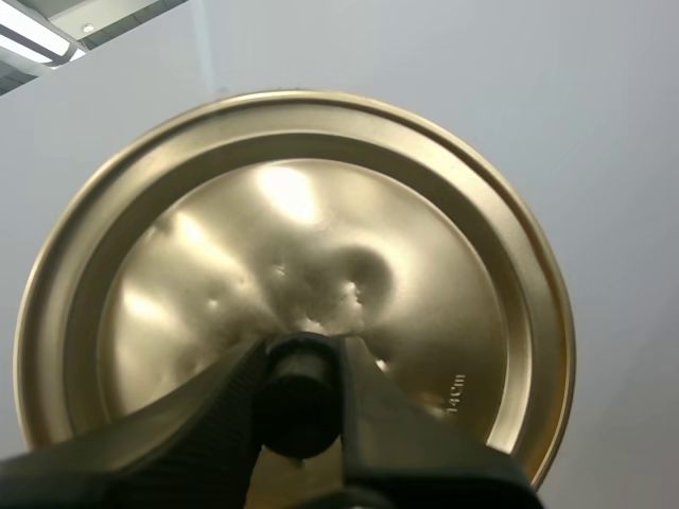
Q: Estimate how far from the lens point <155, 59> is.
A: 36.4 centimetres.
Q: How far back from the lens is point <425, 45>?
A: 36.7 centimetres.
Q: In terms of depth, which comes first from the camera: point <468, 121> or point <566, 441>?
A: Point <468, 121>.
